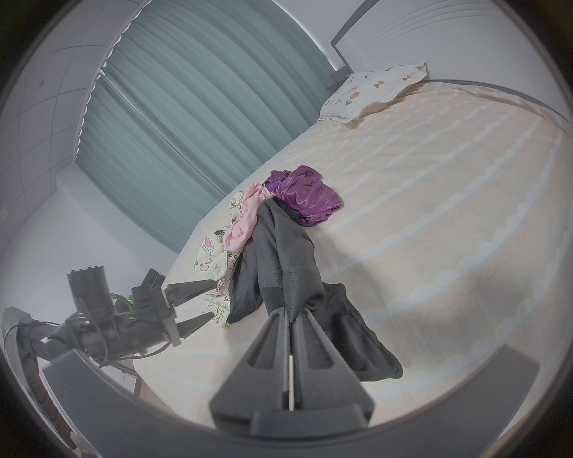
Q: distance between the surface at [205, 245] and the surface at [415, 154]?
[A] 52 centimeters [B] 27 centimeters
Answer:
[A]
Q: distance between the surface at [171, 117] and the surface at [331, 142]?
[A] 299 centimeters [B] 53 centimeters [C] 95 centimeters [D] 168 centimeters
Answer:
[D]
Q: distance between the surface at [390, 306] and the surface at [284, 149]?
[A] 42 centimeters [B] 69 centimeters [C] 113 centimeters
Answer:
[C]
